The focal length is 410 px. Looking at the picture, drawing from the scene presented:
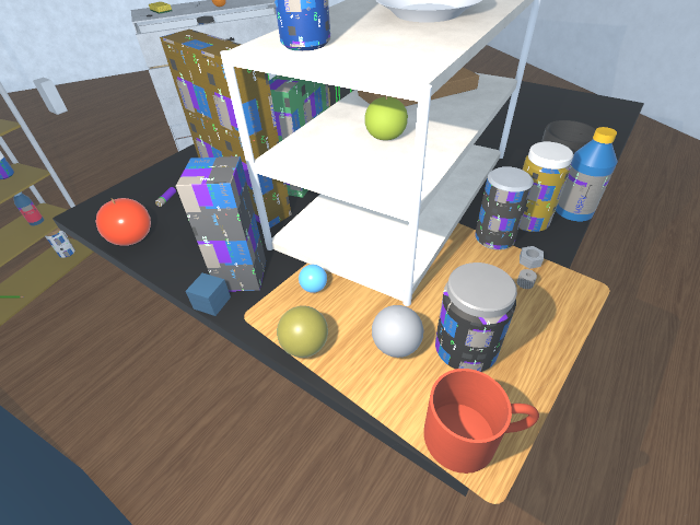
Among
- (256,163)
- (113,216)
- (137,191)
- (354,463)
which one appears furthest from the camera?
(354,463)

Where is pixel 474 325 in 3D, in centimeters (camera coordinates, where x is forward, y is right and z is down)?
(45.5, 13.6, 6.9)

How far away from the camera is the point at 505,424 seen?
0.397m

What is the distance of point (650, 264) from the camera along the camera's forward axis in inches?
62.54

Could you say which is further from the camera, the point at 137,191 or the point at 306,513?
the point at 306,513

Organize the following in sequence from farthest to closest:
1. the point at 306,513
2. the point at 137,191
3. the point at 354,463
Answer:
the point at 354,463
the point at 306,513
the point at 137,191

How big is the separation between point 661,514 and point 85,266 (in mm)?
2049

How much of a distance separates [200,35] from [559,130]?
65.3cm

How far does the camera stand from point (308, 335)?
20.05 inches

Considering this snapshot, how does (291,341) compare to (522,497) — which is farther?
(522,497)

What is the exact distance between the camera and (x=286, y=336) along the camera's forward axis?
512 millimetres

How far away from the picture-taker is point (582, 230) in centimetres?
71.7

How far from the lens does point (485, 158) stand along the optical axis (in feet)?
2.861

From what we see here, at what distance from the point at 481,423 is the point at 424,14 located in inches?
20.12

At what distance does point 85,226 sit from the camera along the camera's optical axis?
0.779 meters

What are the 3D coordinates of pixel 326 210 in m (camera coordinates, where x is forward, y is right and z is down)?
(0.760, -0.043, -0.095)

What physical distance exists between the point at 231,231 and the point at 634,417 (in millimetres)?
1227

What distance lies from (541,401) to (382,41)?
1.557 ft

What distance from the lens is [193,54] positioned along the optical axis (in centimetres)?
61.1

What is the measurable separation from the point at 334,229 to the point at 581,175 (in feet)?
1.376

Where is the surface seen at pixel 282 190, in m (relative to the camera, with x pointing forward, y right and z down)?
(0.734, -0.119, -0.127)

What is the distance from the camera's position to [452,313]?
467 millimetres

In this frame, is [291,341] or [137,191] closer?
[291,341]
